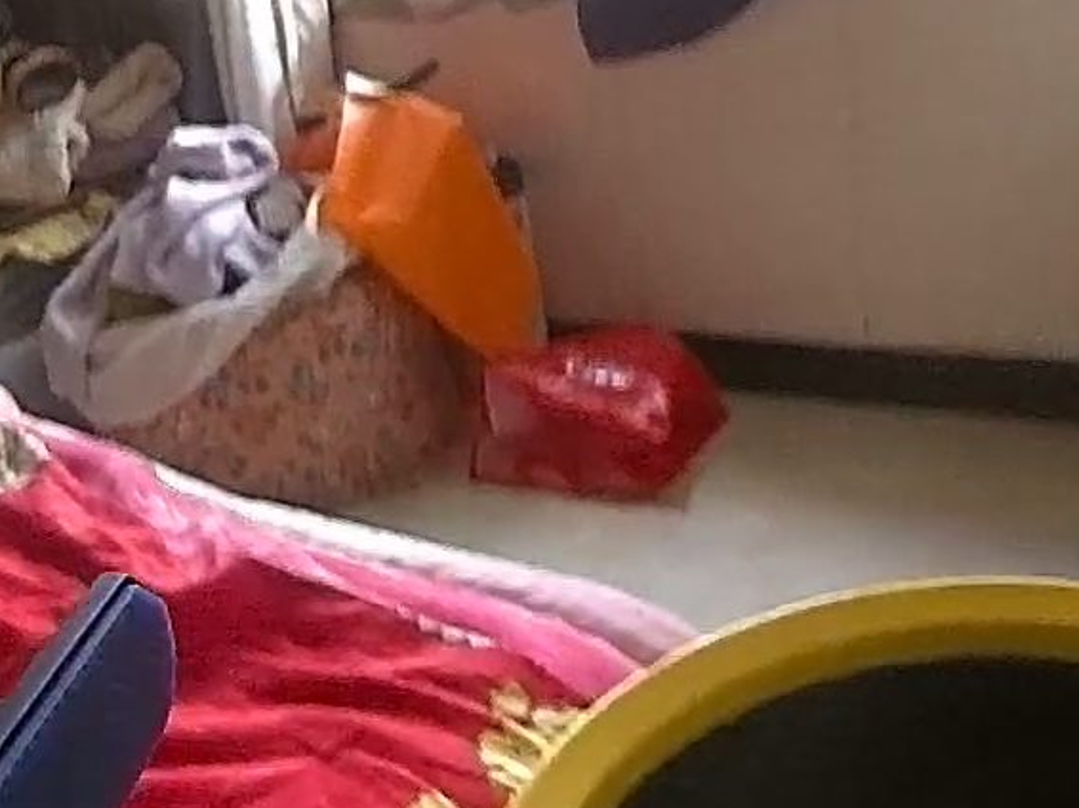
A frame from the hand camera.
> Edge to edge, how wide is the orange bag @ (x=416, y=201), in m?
0.225 metres
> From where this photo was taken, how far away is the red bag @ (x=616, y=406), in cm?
162.3 centimetres
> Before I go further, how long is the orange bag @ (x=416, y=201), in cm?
39.9 centimetres
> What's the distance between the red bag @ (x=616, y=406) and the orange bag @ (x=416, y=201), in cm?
40.7 centimetres
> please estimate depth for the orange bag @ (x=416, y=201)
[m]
1.644 metres
